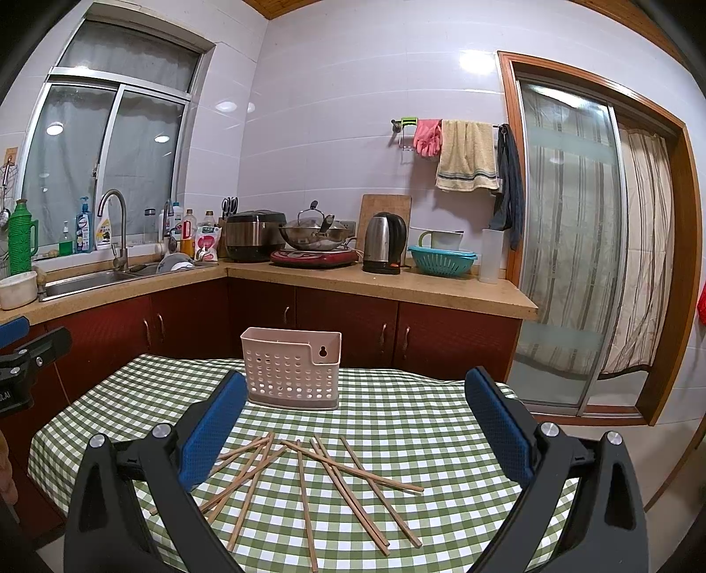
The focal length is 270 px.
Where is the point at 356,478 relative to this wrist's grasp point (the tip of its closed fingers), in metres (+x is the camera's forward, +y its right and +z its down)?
(0.205, 0.002, 0.230)

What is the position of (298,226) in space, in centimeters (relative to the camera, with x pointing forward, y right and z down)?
(106.3, -23.1, -28.7)

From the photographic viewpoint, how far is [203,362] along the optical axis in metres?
0.628

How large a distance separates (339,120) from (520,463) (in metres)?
1.639

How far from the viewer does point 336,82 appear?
4.120ft

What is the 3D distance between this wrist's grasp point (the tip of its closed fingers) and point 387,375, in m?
0.555

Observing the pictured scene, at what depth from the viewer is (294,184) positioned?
1489 millimetres

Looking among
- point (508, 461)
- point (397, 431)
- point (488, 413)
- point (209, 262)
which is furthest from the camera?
point (209, 262)

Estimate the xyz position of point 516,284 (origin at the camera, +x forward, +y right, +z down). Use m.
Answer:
(1.084, 0.738, -0.061)

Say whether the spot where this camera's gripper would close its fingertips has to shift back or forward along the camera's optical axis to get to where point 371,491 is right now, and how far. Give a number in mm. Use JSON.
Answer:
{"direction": "forward", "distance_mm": 179}

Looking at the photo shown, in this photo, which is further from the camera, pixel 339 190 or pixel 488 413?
pixel 339 190

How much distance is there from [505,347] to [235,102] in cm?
212.7

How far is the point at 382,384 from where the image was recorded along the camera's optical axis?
0.607m

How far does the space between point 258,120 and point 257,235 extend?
1052 mm

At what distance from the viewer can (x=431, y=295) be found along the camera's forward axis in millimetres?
740

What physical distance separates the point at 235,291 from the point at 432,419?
0.902m

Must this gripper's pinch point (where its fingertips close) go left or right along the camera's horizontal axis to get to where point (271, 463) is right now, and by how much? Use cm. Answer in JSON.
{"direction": "left", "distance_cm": 13.0}

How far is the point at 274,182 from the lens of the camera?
5.051 ft

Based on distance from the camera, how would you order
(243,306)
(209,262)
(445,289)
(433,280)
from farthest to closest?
(209,262)
(243,306)
(433,280)
(445,289)

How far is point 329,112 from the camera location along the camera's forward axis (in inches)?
51.83

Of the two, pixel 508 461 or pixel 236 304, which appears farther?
pixel 236 304

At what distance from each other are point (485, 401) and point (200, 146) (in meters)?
1.849

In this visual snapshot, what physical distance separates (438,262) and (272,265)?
0.674 metres

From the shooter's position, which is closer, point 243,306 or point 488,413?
point 488,413

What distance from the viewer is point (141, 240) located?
1173mm

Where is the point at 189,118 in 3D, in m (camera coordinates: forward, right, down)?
(1.195, -1.046, -1.134)

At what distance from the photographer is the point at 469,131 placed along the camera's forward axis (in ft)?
3.267
